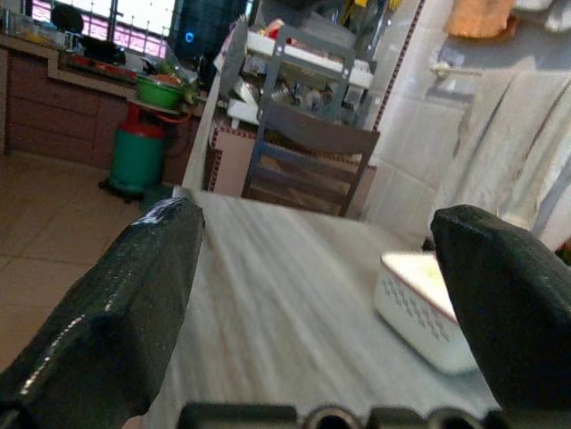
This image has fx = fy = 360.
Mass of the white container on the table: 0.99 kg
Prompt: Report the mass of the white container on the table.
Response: 0.99 kg

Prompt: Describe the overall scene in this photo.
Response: The view looks across a pale, streaked tabletop in a kitchen, with a dark chair at its far end and a white container on the right. Behind it are a cluttered shelf or rack, a counter below a window, and a green and red gas cylinder on the tiled floor. Cloths hang on the right-hand wall, and dark gripper fingers frame the view.

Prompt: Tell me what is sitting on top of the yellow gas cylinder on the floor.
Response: The cylinder is green and red rather than yellow, and a green basin or bowl appears on top of it.

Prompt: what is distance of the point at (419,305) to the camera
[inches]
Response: 14.3

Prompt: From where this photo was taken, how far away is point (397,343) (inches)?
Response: 14.8

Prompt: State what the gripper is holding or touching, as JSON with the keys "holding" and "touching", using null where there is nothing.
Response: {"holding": null, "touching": null}

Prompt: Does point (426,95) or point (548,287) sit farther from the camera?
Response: point (426,95)

